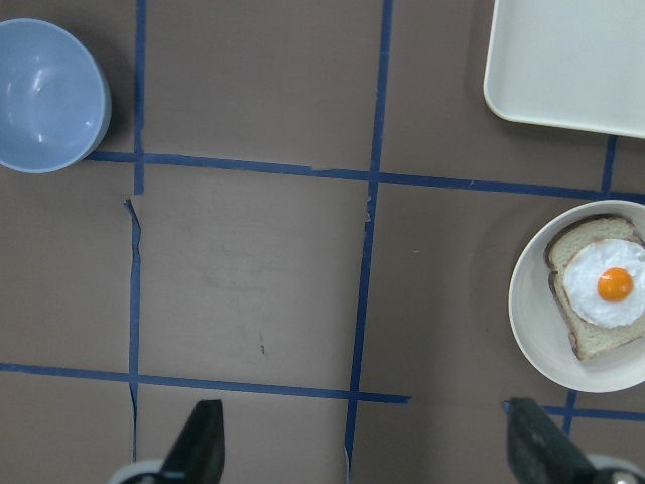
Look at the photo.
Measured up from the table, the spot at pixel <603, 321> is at 2.2 centimetres.
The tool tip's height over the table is 32.8 centimetres.
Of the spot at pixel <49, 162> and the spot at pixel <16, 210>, the spot at pixel <49, 162> is higher.
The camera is 47.7 centimetres above the table.
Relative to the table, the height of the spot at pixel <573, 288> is 2.1 centimetres.
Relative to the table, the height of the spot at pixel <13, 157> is 3.8 centimetres.
